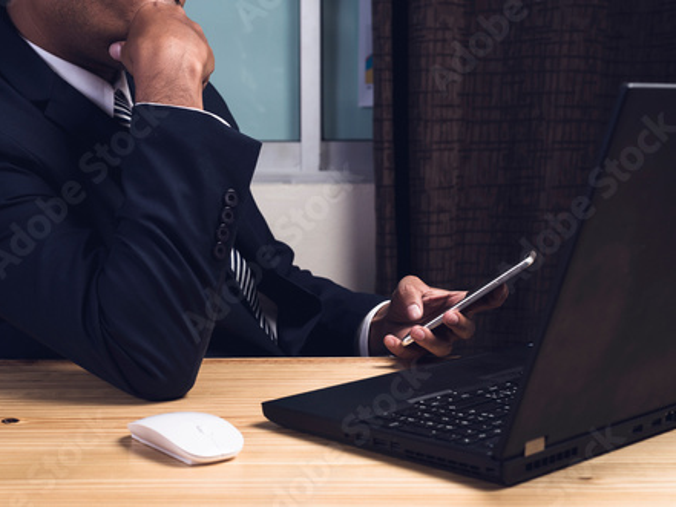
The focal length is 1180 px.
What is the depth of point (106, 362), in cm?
114.8
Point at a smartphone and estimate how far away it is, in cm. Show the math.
Position in the image: (480, 291)
Endpoints: (402, 343), (537, 255)
Apparent size = √((537 - 402)² + (343 - 255)²) = 161 px
True size ≈ 16.4 cm
Depth = focal length × true size / apparent size = 1180 × 16.4 / 161 = 120.2 cm
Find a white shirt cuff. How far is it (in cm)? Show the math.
Position in the image: (189, 109)
Endpoints: (137, 103), (230, 126)
Apparent size = √((230 - 137)² + (126 - 103)²) = 96 px
True size ≈ 9.8 cm
Depth = focal length × true size / apparent size = 1180 × 9.8 / 96 = 120.5 cm
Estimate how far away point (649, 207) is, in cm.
83.7
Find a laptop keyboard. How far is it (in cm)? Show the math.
Position in the image: (456, 414)
Endpoints: (373, 425), (509, 406)
Apparent size = √((509 - 373)² + (425 - 406)²) = 137 px
True size ≈ 11.4 cm
Depth = focal length × true size / apparent size = 1180 × 11.4 / 137 = 98.2 cm
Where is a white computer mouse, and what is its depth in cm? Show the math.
Position in the image: (189, 435)
Endpoints: (127, 428), (242, 443)
Apparent size = √((242 - 127)² + (443 - 428)²) = 116 px
True size ≈ 9.4 cm
Depth = focal length × true size / apparent size = 1180 × 9.4 / 116 = 95.6 cm
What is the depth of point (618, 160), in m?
0.796
